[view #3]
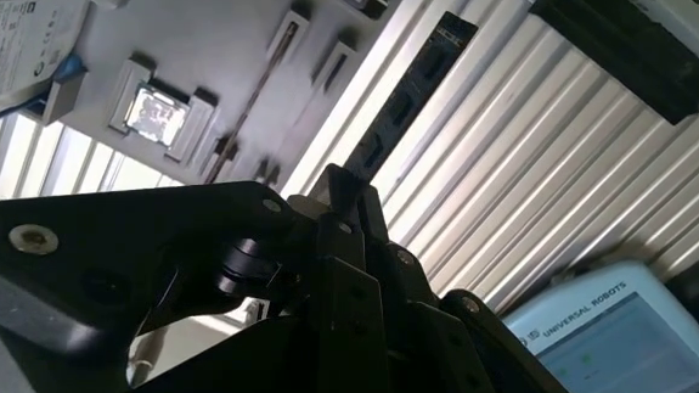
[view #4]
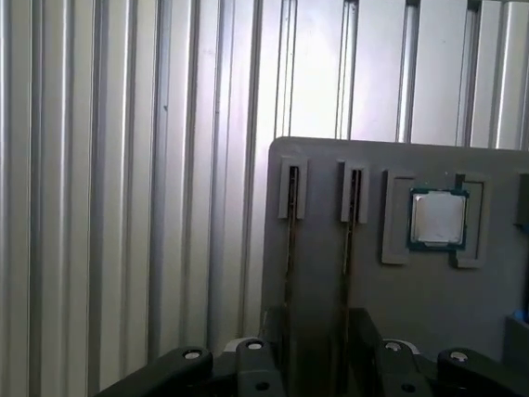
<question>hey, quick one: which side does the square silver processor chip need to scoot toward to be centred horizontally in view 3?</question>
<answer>right</answer>
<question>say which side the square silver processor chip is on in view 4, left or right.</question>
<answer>right</answer>
